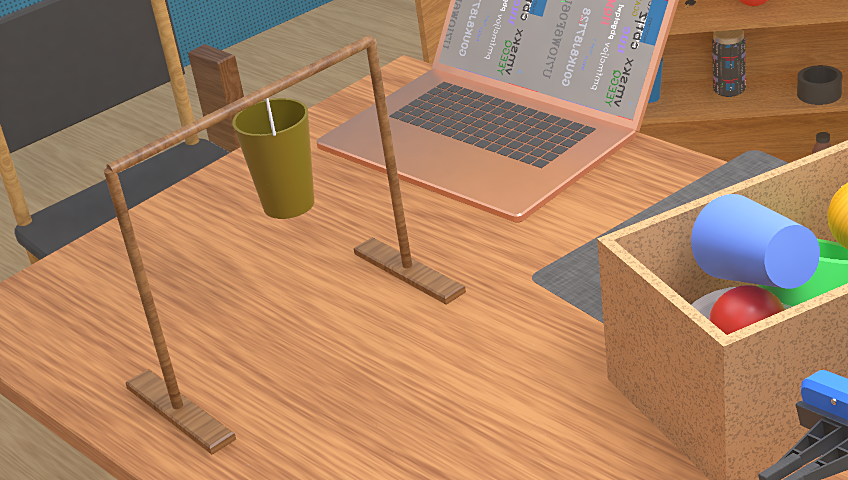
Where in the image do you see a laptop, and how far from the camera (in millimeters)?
(518,100), 1942 millimeters

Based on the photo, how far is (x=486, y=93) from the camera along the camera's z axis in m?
1.970

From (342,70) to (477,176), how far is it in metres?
2.424

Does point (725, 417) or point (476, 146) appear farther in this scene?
point (476, 146)

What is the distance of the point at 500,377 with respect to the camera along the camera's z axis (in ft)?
4.856

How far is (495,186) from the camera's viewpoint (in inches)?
69.57

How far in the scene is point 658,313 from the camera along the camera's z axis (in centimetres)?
129.8

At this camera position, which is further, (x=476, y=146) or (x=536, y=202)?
(x=476, y=146)

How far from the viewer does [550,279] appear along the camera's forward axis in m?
1.611

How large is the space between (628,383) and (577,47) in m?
0.626

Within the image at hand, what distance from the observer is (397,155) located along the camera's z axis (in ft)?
6.105

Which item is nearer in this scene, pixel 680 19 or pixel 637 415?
pixel 637 415

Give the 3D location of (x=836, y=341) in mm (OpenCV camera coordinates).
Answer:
(360, 89, 1268)

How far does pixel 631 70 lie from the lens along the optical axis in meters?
1.846

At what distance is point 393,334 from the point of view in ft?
5.132

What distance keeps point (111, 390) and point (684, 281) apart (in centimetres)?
61.2

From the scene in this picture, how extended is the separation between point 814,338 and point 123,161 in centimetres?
63.9

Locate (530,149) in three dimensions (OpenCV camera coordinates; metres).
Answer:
(0.134, -0.114, 1.828)
